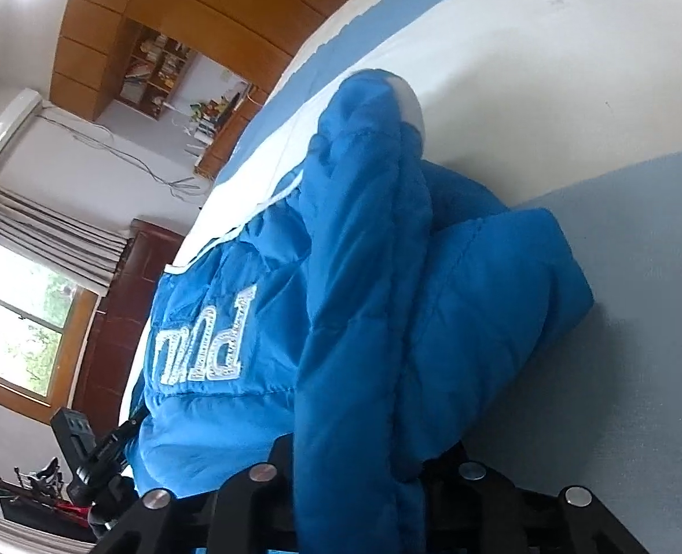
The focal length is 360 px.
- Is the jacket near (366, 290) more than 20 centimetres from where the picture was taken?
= nope
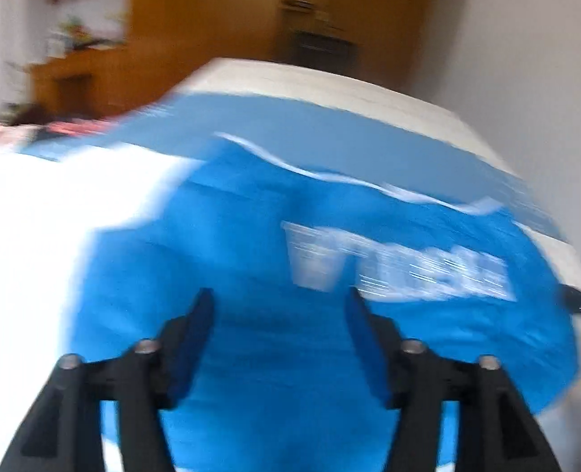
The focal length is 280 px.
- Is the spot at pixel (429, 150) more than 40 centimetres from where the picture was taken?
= yep
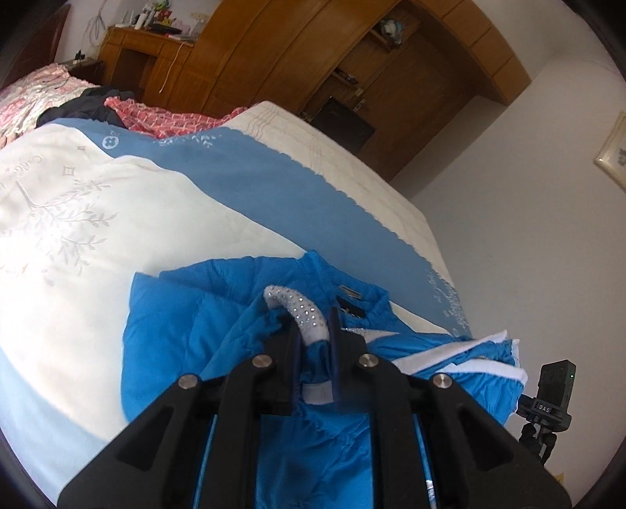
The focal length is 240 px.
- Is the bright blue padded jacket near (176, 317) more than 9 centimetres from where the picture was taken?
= yep
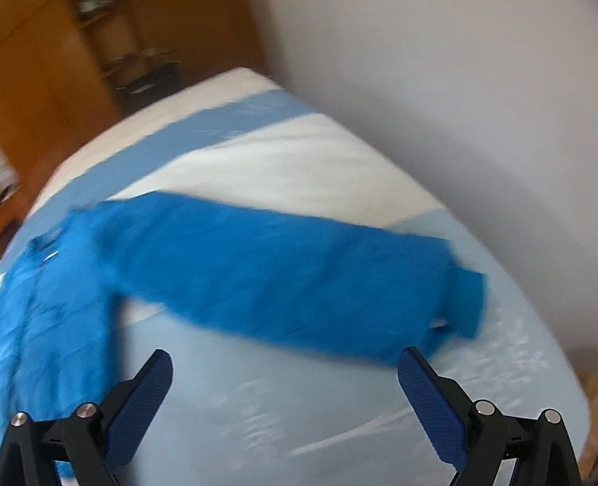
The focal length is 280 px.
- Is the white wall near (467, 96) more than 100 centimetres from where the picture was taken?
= nope
